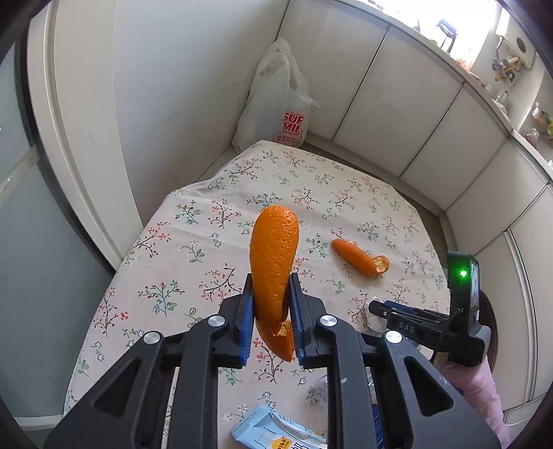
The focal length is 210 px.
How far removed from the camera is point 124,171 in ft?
0.625

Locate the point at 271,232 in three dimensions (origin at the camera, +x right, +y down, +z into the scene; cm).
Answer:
(0.0, 0.2, 11.0)

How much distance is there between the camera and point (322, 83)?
28.74 inches

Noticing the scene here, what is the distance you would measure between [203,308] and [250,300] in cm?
16.1

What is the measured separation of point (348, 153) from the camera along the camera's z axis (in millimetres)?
959

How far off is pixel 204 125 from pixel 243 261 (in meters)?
0.463

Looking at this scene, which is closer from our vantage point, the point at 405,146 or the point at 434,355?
the point at 434,355

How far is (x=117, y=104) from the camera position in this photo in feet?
0.723

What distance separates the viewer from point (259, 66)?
1.992 feet

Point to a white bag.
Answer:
[277, 100]

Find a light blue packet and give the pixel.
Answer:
(273, 432)

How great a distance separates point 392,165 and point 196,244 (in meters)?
1.014

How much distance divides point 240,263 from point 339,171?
331 millimetres

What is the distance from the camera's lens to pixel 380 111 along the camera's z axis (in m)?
0.740

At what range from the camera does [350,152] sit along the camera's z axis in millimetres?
953

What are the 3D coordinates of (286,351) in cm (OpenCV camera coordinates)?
(0.8, 6.9, 10.6)

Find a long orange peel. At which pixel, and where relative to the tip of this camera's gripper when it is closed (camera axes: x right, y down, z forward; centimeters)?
[275, 263], offset (0.2, -1.8, -2.5)

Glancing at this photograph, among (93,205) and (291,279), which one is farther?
(93,205)

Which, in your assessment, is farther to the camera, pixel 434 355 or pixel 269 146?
pixel 269 146

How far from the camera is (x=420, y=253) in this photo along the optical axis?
1.278 feet
